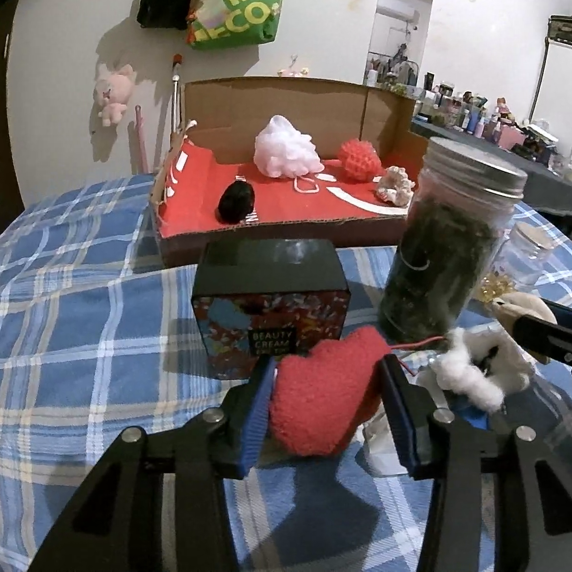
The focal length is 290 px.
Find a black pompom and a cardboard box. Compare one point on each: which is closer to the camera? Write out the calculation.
Black pompom: pixel (237, 200), depth ≈ 24.8 cm
Cardboard box: pixel (263, 296), depth ≈ 11.4 cm
Compare the depths: 11.4 < 24.8
Closer to the camera: cardboard box
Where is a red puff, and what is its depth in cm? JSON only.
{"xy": [325, 393], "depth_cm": 10.3}
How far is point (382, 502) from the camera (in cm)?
10.7
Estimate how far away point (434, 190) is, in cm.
13.0
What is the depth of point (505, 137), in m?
1.141
